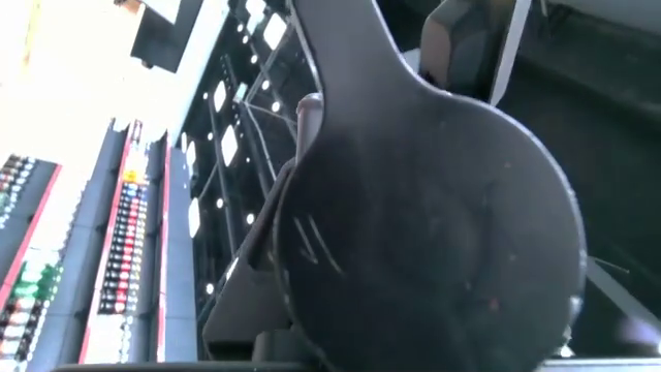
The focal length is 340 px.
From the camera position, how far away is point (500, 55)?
7.31 inches

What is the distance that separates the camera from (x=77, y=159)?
95.2cm

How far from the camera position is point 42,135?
2.899 ft

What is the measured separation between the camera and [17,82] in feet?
2.642

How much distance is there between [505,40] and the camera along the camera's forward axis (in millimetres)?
181
